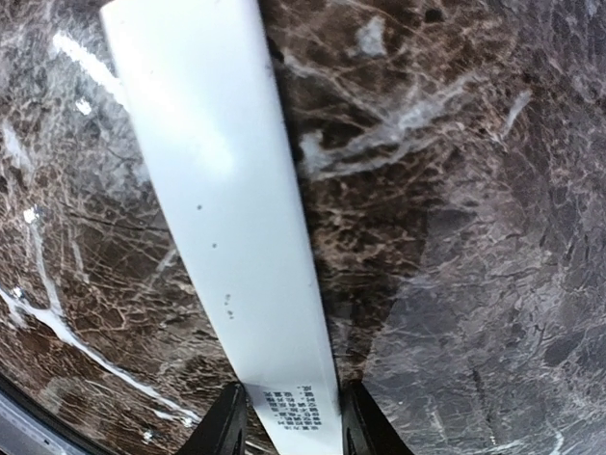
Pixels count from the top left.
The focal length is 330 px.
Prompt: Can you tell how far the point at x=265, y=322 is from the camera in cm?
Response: 7.6 cm

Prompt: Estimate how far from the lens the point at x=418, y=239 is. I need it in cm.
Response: 6.7 cm

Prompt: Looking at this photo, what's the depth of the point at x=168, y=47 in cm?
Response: 4.8 cm

